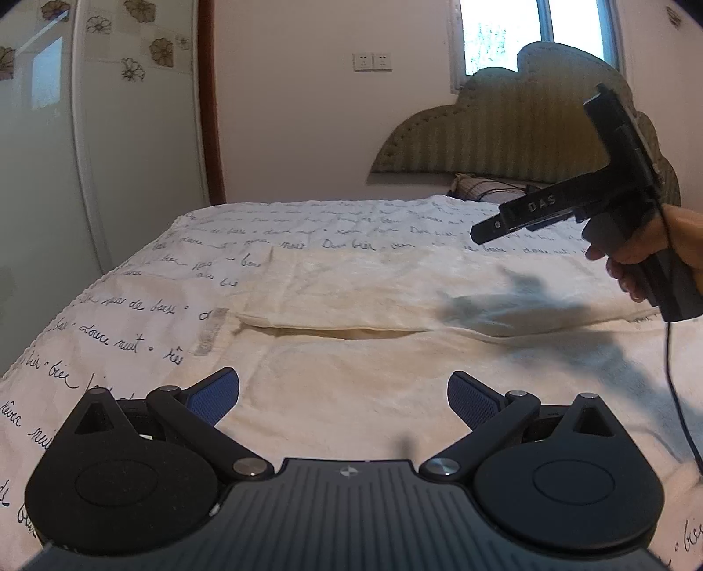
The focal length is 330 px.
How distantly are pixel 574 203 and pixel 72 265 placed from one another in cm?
96.3

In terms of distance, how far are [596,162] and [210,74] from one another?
2027 mm

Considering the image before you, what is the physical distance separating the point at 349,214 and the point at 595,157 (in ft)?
5.149

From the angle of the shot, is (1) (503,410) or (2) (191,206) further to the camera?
(2) (191,206)

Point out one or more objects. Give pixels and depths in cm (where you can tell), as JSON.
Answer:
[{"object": "window", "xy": [537, 32]}, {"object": "wardrobe", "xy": [86, 131]}, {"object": "pants", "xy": [396, 317], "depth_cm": 27.0}, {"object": "bedspread", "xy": [132, 308], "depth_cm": 31.7}, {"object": "pillow", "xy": [487, 189], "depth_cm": 113.4}, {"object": "headboard", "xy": [506, 136], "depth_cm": 128.8}]

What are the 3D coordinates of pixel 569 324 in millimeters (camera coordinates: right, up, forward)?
(217, -28, 269)

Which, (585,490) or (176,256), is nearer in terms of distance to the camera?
(585,490)

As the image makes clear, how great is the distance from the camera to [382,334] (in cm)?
26.4

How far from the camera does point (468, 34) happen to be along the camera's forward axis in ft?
3.724

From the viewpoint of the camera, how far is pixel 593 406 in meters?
0.075

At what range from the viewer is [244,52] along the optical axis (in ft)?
3.912

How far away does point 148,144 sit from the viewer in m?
0.941

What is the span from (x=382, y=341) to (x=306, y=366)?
2.38 inches

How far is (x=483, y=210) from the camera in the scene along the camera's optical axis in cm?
67.2

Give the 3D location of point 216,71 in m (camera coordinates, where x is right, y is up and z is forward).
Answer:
(-0.644, 1.098, 1.231)

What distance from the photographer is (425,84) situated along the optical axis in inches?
49.19

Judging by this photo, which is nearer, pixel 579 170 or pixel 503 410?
pixel 503 410

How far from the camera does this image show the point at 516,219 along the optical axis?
21.6 centimetres
